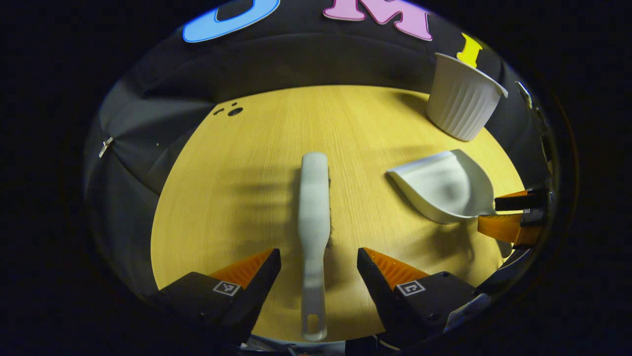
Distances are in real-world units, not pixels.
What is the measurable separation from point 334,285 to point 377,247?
0.260 ft

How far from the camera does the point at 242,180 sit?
25.6 cm

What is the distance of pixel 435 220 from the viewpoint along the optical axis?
0.183 m

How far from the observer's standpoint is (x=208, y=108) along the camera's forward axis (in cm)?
46.6

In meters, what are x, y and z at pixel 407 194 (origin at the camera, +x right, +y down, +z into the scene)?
(0.142, 0.029, 0.214)

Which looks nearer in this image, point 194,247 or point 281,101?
point 194,247

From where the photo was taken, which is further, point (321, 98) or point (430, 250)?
point (321, 98)

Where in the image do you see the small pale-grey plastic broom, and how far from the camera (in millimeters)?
[314, 218], 158 millimeters

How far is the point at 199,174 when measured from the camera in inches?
10.83

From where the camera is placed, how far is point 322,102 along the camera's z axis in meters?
0.395

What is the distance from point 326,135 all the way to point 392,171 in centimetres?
15.0

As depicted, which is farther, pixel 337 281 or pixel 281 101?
pixel 281 101

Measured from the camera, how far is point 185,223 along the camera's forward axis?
0.208 metres

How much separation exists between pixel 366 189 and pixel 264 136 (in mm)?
242

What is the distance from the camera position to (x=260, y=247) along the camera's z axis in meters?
0.188

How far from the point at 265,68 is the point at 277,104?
15.7 cm

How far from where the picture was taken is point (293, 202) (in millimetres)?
227

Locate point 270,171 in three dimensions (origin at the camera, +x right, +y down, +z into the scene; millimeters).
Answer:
(-79, -14, 264)
